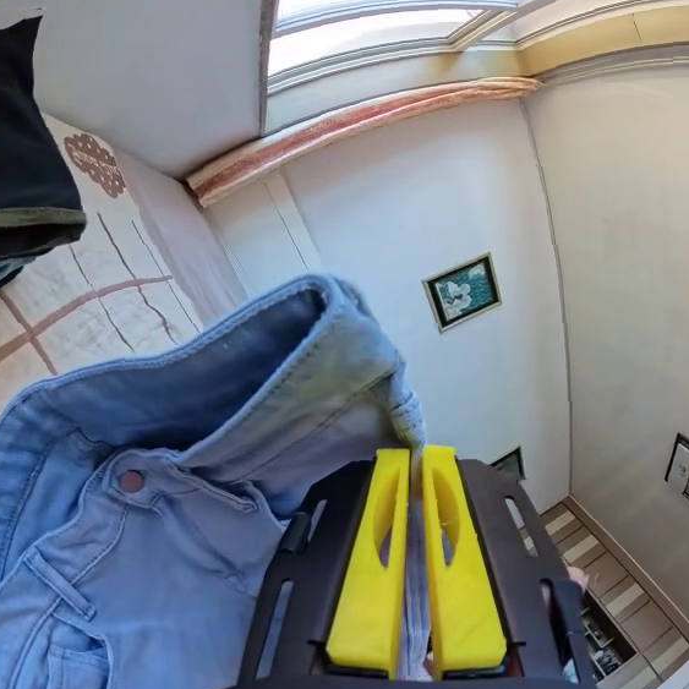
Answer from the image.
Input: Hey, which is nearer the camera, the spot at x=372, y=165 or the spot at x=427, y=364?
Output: the spot at x=372, y=165
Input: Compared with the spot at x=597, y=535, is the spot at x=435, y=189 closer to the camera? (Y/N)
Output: Y
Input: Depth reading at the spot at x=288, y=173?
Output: about 2.61m
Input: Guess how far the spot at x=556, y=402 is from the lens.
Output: about 3.65m
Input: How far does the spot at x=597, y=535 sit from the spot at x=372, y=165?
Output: about 5.51m
